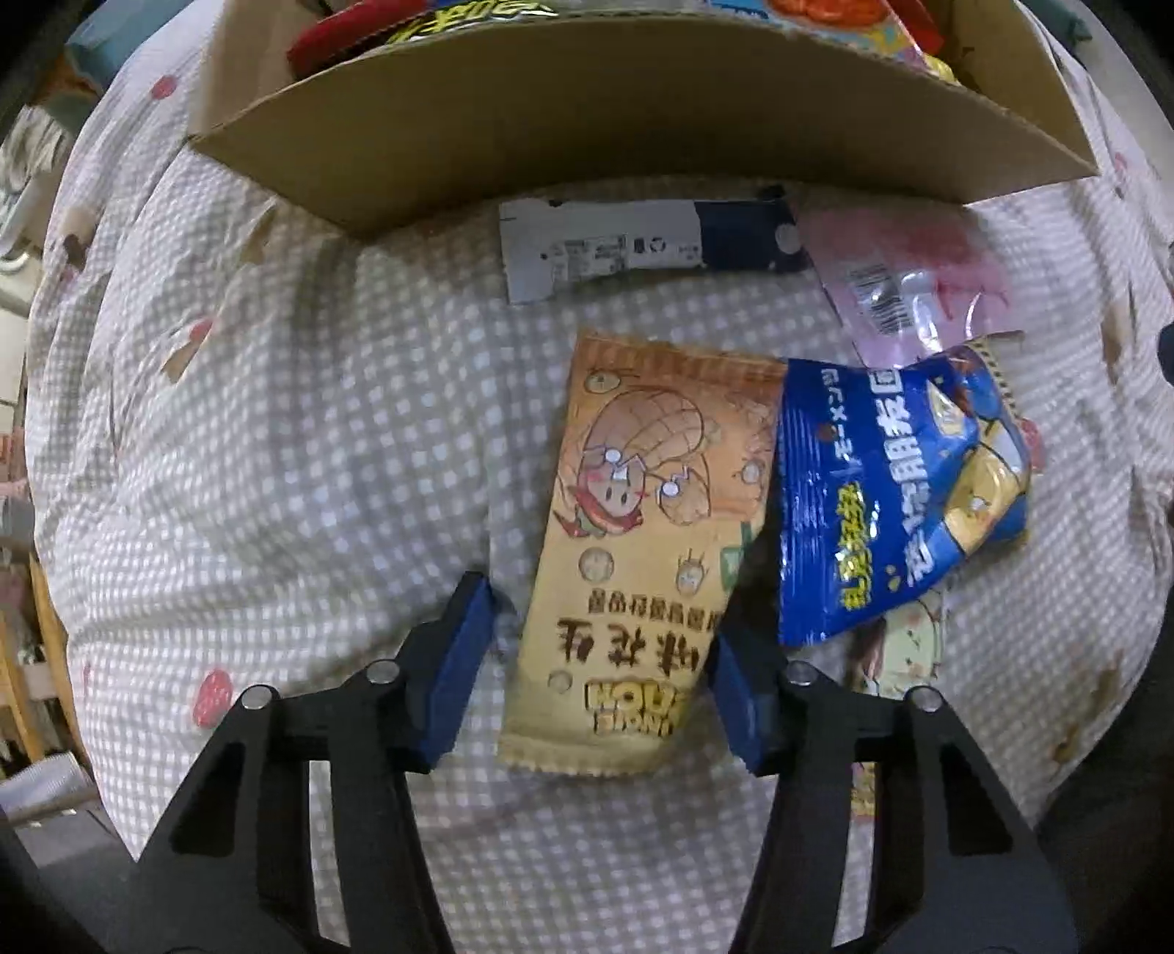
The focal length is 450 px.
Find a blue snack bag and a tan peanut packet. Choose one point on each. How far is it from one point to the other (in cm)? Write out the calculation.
Blue snack bag: pixel (907, 468), depth ≈ 9.1 cm
Tan peanut packet: pixel (658, 505), depth ≈ 9.6 cm
Offset across the image ≈ 6.3 cm
Depth offset = 9.6 - 9.1 = 0.5 cm
Total distance = sqrt(offset across the image^2 + depth offset^2) = sqrt(6.3^2 + 0.5^2) = 6.3 cm
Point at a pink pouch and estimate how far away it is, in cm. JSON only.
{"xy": [910, 273], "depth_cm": 11.7}
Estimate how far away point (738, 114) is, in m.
0.083
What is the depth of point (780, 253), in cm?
11.5
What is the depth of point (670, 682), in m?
0.091
